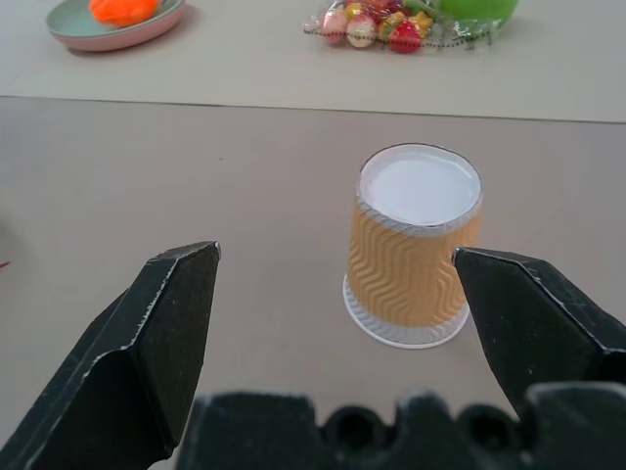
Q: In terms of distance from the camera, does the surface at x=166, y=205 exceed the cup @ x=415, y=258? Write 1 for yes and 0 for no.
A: 1
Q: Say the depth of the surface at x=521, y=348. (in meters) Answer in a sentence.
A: Measured from the camera, the surface at x=521, y=348 is 0.076 meters away.
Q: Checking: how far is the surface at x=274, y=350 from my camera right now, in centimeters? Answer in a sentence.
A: In this image, the depth of the surface at x=274, y=350 is roughly 20.6 centimeters.
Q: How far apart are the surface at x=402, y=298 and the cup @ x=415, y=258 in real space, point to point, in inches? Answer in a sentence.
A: The actual distance between the surface at x=402, y=298 and the cup @ x=415, y=258 is close to 1.0 inches.
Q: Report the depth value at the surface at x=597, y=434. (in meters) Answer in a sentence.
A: The depth of the surface at x=597, y=434 is 0.047 meters.
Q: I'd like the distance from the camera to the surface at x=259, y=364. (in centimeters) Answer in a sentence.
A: Seen from the camera, the surface at x=259, y=364 lies at a depth of 20.1 centimeters.
